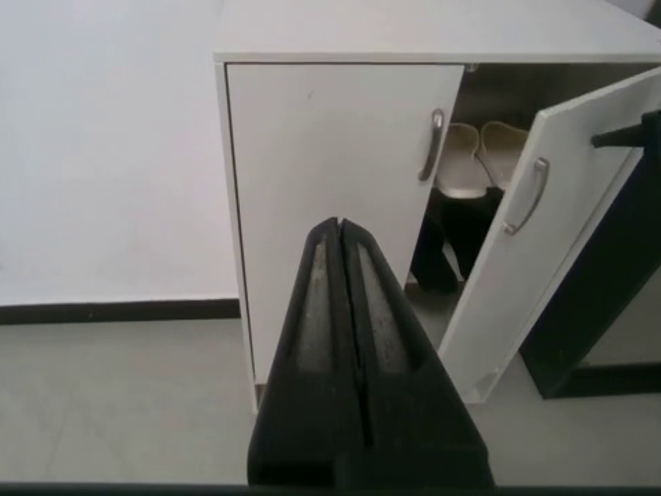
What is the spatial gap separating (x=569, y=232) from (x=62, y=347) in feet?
3.600

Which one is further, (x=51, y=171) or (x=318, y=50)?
(x=51, y=171)

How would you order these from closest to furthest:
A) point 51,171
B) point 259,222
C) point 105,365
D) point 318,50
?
point 318,50 < point 259,222 < point 51,171 < point 105,365

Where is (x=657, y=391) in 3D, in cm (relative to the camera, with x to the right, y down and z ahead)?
(81.0, 35.8, 115.4)

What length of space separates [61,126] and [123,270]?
1.200 feet

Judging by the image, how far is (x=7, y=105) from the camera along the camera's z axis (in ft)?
2.326

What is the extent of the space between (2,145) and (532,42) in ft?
2.755

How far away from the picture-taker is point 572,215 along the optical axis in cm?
60.7

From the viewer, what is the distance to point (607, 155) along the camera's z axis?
0.554 meters

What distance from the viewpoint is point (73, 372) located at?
1.010m

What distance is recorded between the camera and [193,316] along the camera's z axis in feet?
3.709

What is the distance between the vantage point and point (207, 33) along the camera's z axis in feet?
2.193

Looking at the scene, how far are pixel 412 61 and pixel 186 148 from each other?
0.489 m

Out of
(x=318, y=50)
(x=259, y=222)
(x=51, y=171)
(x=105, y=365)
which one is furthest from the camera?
(x=105, y=365)

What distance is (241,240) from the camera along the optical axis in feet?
1.898

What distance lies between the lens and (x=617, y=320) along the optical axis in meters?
0.896

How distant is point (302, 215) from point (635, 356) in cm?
91.9

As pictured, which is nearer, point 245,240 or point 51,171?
point 245,240

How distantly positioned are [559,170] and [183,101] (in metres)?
0.574

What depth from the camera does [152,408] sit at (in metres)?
0.977

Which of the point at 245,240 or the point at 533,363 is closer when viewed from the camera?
the point at 245,240

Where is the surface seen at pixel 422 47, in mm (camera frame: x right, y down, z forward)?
(91, -202, 460)

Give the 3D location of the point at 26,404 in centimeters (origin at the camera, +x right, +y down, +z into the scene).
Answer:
(-68.2, 35.1, 95.4)
